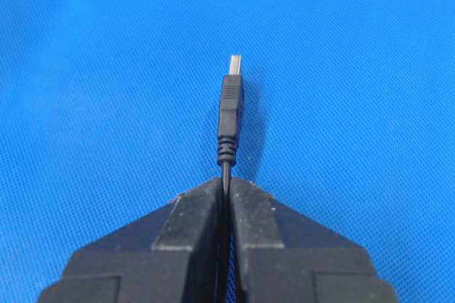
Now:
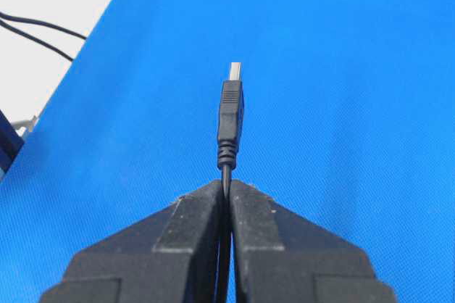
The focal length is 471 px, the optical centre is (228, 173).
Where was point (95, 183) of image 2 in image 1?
[24, 107]
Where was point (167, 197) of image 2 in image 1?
[118, 122]
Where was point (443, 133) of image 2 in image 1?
out of view
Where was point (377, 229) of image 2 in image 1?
[391, 153]
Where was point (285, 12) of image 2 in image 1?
out of view
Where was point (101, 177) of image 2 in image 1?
[33, 101]
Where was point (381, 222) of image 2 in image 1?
[396, 145]
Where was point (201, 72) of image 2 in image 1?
out of view
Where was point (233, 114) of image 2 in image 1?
moved
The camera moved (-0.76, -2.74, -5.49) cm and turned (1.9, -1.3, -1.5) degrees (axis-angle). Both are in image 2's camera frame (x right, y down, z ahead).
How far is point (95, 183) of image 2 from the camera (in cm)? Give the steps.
In image 1: (24, 107)
Lens distortion: small
Without the rotation = (24, 107) rotated by (-1.9, 1.3, 1.5) degrees = (39, 118)
Parallax in y = 118 − 183 = -65 px
Pixels from centre = 118 − 173 = -55 px
Depth = (focal length × move down − pixels from centre × move ahead) / parallax = (471 × (-2.74) − (-55) × (-5.49)) / (-65) = (-1290.54 − 301.95) / (-65) = -1592.49 / (-65) = 24.5 cm
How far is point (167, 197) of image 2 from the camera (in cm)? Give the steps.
In image 1: (118, 122)
Lens distortion: small
Without the rotation = (118, 122) rotated by (-1.9, 1.3, 1.5) degrees = (131, 135)
Parallax in y = 135 − 197 = -62 px
Pixels from centre = 135 − 173 = -38 px
Depth = (focal length × move down − pixels from centre × move ahead) / parallax = (471 × (-2.74) − (-38) × (-5.49)) / (-62) = (-1290.54 − 208.62) / (-62) = -1499.16 / (-62) = 24.2 cm
